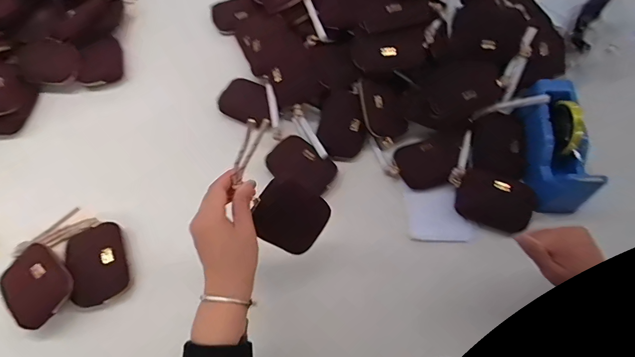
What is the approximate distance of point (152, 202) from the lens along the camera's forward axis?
622 millimetres

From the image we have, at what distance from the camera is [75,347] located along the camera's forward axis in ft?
1.662

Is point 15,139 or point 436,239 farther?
point 15,139

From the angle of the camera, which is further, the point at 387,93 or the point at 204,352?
the point at 387,93

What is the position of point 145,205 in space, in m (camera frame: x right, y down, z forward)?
(-0.289, 0.045, 0.619)

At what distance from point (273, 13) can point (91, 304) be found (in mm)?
636

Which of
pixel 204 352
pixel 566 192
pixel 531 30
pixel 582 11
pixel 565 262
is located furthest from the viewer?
pixel 582 11

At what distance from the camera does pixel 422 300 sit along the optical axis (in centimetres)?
56.9

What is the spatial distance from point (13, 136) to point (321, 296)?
61.9 cm

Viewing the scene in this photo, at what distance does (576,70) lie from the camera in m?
0.666

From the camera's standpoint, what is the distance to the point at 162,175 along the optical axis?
638mm

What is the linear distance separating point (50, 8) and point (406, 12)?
70.6 centimetres

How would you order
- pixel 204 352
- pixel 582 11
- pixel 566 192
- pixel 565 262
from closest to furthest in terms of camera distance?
pixel 204 352 → pixel 565 262 → pixel 566 192 → pixel 582 11

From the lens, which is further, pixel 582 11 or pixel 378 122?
pixel 582 11

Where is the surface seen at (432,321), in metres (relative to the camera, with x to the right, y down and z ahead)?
(0.177, 0.221, 0.569)

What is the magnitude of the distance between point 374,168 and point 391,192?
0.054 meters

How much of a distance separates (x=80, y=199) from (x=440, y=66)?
0.642 meters

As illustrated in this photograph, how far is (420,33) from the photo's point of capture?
2.020ft

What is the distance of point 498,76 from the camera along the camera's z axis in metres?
0.643

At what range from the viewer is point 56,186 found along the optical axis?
610mm

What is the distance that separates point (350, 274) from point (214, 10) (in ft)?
2.059

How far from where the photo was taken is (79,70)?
725mm

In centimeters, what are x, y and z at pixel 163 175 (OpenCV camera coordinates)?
(-26.8, -0.5, 63.8)
